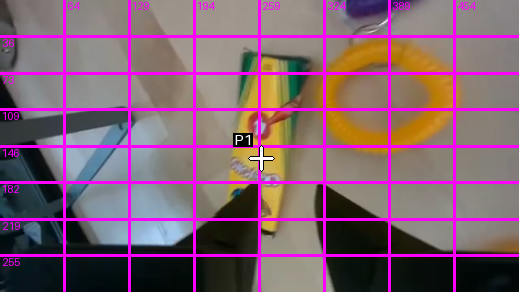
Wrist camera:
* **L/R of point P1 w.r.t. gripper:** left
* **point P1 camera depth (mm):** 151
